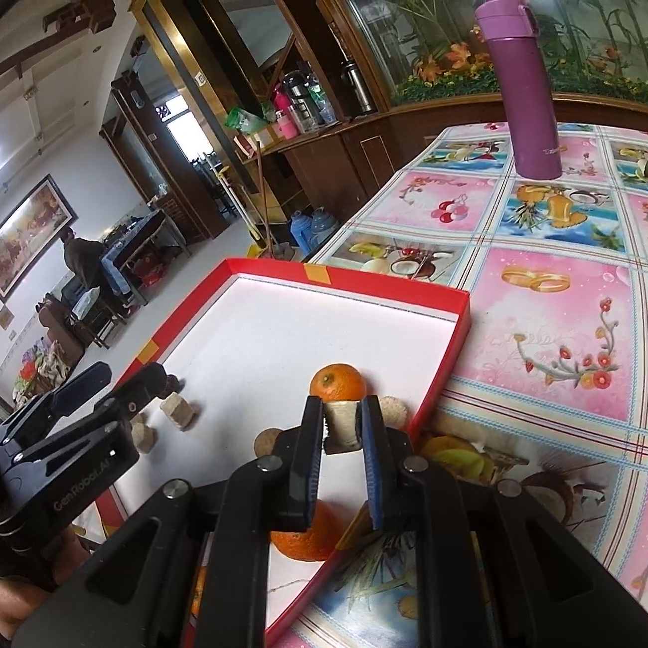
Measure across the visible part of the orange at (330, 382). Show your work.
Real size ≈ 3.0 cm
Edges: (310, 384), (364, 381)
Size in the image = √((364 - 310)² + (384 - 381)²) = 54 px
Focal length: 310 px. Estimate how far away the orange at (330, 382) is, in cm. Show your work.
Distance from the camera = focal length × real size / size in the image = 310 × 3.0 / 54 = 17.2 cm
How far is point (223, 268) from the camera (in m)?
0.317
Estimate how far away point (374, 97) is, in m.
1.079
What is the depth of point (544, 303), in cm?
17.4
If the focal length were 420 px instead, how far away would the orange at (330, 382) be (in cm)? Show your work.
Distance from the camera = focal length × real size / size in the image = 420 × 3.0 / 54 = 23.3 cm
